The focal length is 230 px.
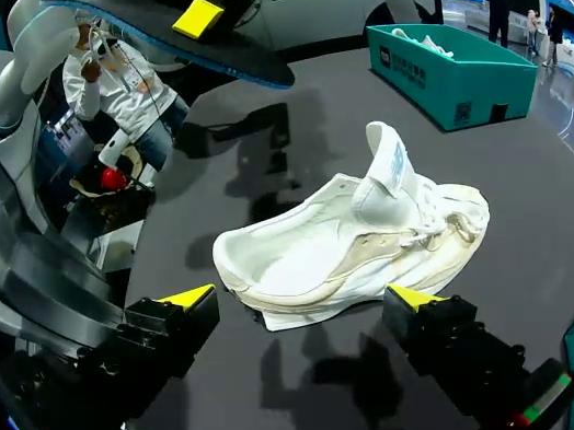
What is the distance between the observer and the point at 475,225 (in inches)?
5.97

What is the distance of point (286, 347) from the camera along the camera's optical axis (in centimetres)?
21.8

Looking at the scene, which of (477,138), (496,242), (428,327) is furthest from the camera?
(477,138)

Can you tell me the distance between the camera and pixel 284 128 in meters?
0.461

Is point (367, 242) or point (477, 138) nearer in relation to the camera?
point (367, 242)

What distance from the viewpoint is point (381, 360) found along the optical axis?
7.15 inches

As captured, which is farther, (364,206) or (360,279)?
(360,279)

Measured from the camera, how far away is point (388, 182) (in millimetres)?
122

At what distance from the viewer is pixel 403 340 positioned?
0.279ft

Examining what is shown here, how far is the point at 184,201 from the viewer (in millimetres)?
410

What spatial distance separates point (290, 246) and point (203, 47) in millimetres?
184

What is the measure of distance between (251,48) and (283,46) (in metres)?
2.369

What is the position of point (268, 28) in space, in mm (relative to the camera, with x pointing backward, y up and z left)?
(-1741, 1822, 210)

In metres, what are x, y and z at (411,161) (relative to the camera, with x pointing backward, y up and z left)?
(-0.316, 0.082, -0.192)

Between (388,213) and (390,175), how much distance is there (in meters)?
0.029

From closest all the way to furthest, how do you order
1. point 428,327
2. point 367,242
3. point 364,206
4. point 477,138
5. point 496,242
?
1. point 428,327
2. point 364,206
3. point 367,242
4. point 496,242
5. point 477,138

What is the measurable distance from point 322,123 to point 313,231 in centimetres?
29.5

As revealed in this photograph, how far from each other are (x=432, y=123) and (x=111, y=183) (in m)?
1.827

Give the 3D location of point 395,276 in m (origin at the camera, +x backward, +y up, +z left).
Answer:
(-0.172, -0.052, -0.089)

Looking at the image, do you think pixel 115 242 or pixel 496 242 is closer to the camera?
pixel 496 242

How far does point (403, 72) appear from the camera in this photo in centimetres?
39.0

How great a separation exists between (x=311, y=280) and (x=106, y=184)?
178.5 centimetres

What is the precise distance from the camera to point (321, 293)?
164 mm
